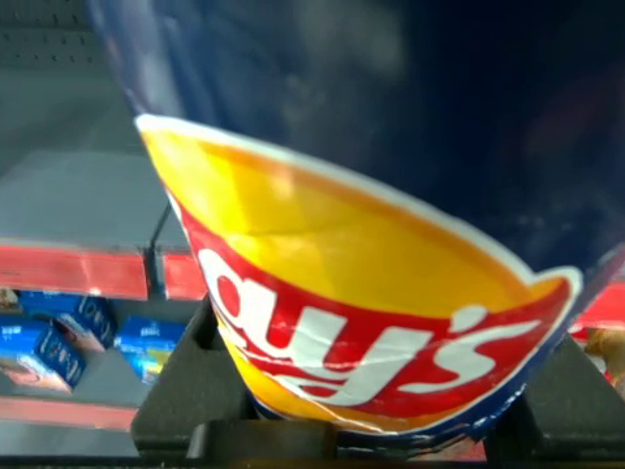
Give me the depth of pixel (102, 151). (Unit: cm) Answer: 45.0 cm.
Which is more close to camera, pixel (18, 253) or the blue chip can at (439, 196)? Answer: The blue chip can at (439, 196).
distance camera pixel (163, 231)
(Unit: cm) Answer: 37.5 cm.
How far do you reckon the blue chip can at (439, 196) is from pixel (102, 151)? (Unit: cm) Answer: 47.6 cm.
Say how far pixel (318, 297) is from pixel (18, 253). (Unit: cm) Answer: 40.9 cm.
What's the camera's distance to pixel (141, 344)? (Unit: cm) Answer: 61.0 cm.
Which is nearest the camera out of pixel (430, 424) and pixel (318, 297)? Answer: Pixel (318, 297).
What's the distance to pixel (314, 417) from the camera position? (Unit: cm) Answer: 7.3 cm.
